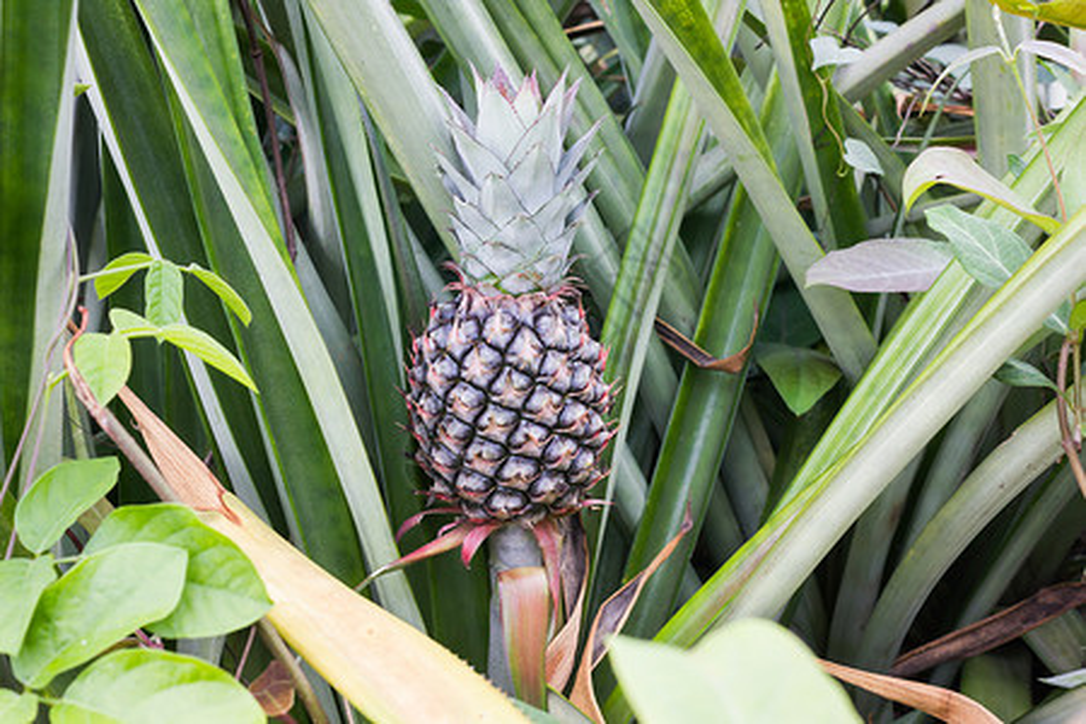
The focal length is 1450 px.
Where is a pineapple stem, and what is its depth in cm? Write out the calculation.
Location: (503, 561)
Opposite edges: (498, 686), (515, 524)
Apparent size = sqrt((515 - 498)**2 + (686 - 524)**2) = 163 px
Physical size ~ 10.0 cm
Distance from the camera = focal length * physical size / apparent size = 1450 * 10.0 / 163 = 89.0 cm
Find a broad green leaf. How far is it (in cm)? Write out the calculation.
Location: (206, 570)
Opposite edges: (121, 508), (252, 621)
Apparent size = sqrt((252 - 121)**2 + (621 - 508)**2) = 173 px
Physical size ~ 7.5 cm
Distance from the camera = focal length * physical size / apparent size = 1450 * 7.5 / 173 = 62.9 cm
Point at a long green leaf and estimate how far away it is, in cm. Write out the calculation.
Location: (708, 389)
Opposite edges: (640, 631), (775, 90)
Apparent size = sqrt((775 - 640)**2 + (631 - 90)**2) = 558 px
Physical size ~ 37.8 cm
Distance from the camera = focal length * physical size / apparent size = 1450 * 37.8 / 558 = 98.2 cm
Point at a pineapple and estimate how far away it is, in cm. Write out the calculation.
Location: (512, 322)
Opposite edges: (503, 524), (512, 85)
Apparent size = sqrt((512 - 503)**2 + (524 - 85)**2) = 439 px
Physical size ~ 26.0 cm
Distance from the camera = focal length * physical size / apparent size = 1450 * 26.0 / 439 = 85.9 cm
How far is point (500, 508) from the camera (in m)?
0.857
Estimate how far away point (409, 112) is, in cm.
88.2
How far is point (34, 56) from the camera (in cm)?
79.3
